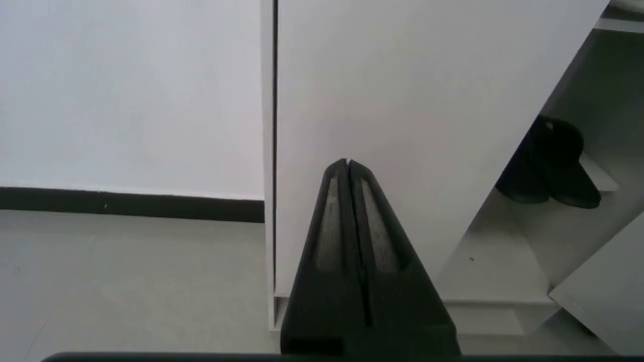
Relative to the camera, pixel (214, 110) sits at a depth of 0.551 m.
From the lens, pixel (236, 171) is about 0.639 m away.
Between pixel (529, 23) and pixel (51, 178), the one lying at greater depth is pixel (51, 178).
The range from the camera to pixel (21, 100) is 0.539 m.
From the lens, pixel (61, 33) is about 0.472 m away.
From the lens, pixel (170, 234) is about 0.683 m away.
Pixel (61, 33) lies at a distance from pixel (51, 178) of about 0.315 m.
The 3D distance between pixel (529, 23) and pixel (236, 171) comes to 0.523 m.
